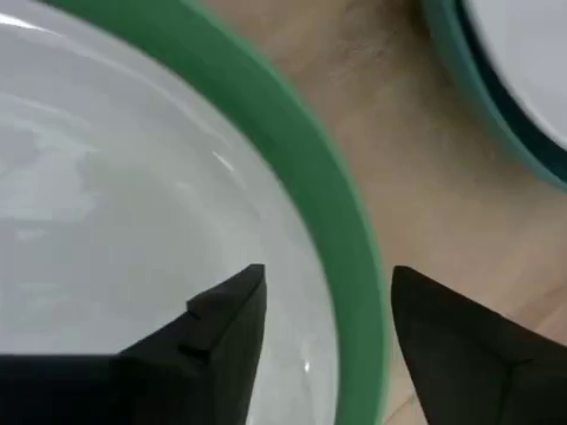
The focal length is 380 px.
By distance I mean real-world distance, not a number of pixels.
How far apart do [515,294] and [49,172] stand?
22.8 cm

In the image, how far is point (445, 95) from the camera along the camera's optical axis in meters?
0.179

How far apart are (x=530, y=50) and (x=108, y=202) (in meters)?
0.187

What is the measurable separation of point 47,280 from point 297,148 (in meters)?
0.097

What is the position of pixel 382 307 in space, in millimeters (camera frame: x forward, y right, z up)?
(165, 43, -41)

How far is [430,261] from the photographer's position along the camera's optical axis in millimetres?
185

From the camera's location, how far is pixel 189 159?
0.134 m

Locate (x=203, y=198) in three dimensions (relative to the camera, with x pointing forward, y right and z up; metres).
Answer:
(0.137, -0.029, 0.005)

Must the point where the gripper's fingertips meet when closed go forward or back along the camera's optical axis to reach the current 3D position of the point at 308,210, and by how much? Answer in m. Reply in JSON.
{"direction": "forward", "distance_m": 0.041}

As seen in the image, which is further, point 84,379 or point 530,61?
point 530,61

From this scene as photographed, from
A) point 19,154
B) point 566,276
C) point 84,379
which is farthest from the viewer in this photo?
point 566,276

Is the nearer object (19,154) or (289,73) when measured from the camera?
(19,154)

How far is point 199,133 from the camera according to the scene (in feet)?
0.434

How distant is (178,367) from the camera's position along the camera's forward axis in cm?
5.0

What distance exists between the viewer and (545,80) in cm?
17.1

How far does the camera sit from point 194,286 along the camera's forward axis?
0.456ft

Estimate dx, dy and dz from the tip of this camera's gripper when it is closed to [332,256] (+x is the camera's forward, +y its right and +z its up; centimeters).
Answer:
(4.7, 1.0, 0.2)

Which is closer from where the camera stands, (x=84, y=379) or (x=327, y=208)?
(x=84, y=379)

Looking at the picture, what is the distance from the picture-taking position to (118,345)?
13.3 cm

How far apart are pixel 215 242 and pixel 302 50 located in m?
0.082

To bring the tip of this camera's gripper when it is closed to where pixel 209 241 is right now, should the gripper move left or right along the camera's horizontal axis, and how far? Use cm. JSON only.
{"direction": "left", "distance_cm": 3.6}

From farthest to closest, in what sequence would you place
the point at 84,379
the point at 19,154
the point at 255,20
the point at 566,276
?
the point at 566,276, the point at 255,20, the point at 19,154, the point at 84,379

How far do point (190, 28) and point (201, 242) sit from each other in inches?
2.89

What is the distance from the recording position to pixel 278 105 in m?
0.141

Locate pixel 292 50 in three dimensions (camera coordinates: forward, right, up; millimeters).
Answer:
(149, 3, 63)

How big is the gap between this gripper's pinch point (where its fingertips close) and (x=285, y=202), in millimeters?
44

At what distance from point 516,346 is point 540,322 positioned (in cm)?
19.7
